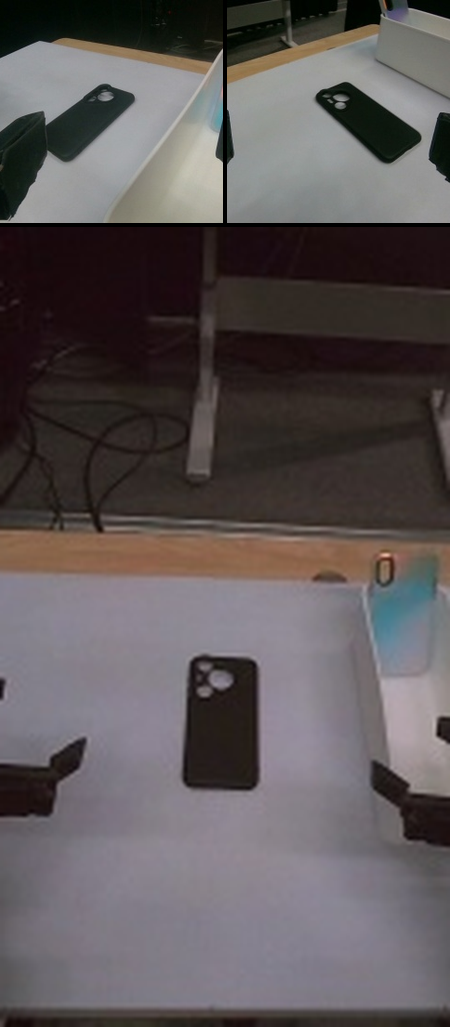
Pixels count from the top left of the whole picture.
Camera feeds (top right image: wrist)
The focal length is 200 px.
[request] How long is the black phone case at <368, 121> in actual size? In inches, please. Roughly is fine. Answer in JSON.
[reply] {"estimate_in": 6}
